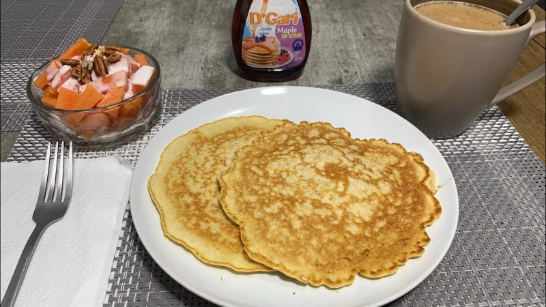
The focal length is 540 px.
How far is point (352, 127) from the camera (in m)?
0.47
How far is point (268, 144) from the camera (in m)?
0.43
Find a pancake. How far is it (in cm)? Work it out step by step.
Location: (329, 203)
Endpoints: (220, 185), (435, 217)
Size in pixels = √((435 − 220)² + (217 − 185)²) = 217 px
Actual size ≈ 15.4 cm
Depth = focal length × actual size / size in pixels = 540 × 15.4 / 217 = 38.3 cm
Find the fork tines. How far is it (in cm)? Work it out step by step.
Location: (56, 174)
Endpoints: (52, 201), (63, 141)
Size in pixels = √((63 − 52)² + (201 − 141)²) = 61 px
Actual size ≈ 4.7 cm
Depth = focal length × actual size / size in pixels = 540 × 4.7 / 61 = 41.6 cm
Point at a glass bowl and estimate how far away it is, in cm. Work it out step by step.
Location: (103, 117)
Endpoints: (41, 120), (160, 106)
Size in pixels = √((160 − 41)² + (120 − 106)²) = 120 px
Actual size ≈ 10.2 cm
Depth = focal length × actual size / size in pixels = 540 × 10.2 / 120 = 45.9 cm
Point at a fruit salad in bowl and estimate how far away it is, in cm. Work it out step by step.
Location: (96, 94)
Endpoints: (29, 97), (160, 90)
Size in pixels = √((160 − 29)² + (97 − 90)²) = 131 px
Actual size ≈ 11.3 cm
Depth = focal length × actual size / size in pixels = 540 × 11.3 / 131 = 46.6 cm
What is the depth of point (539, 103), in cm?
55.8
